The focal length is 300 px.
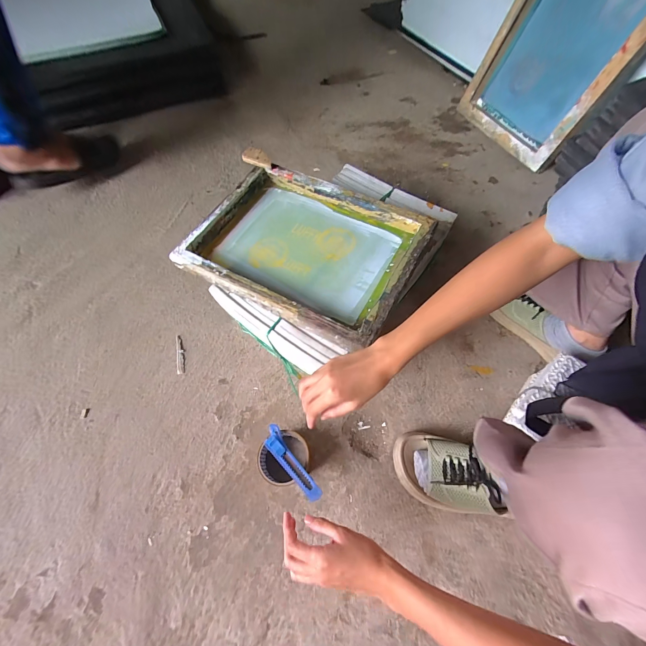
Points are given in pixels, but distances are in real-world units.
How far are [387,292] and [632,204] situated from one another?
0.284 meters

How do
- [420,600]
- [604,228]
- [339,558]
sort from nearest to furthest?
[604,228], [420,600], [339,558]

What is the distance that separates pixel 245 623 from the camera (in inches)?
16.82

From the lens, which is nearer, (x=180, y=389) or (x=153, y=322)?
(x=180, y=389)

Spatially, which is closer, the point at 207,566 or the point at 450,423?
the point at 207,566

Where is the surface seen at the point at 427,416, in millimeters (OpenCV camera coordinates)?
(195, 174, 553)

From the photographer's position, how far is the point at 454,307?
0.349m

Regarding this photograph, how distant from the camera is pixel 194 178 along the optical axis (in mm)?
876

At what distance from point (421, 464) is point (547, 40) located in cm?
121.8

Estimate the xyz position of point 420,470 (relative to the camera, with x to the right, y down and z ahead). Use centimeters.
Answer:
(15.7, 23.7, 47.8)

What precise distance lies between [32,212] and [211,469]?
86.2 cm

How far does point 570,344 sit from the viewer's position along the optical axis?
1.743ft

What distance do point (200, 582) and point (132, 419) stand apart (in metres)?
0.296

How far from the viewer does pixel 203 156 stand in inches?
36.67

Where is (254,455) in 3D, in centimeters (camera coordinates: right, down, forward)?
(-12.2, 23.6, 53.1)

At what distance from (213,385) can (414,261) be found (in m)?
0.446

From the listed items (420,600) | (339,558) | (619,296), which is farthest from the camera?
(619,296)

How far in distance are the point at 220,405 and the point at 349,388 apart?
324 mm

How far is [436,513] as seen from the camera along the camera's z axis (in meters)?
0.481

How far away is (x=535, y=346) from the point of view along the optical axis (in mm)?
610

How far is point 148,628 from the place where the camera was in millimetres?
424

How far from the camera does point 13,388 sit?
0.595 m

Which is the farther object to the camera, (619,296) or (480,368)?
(480,368)
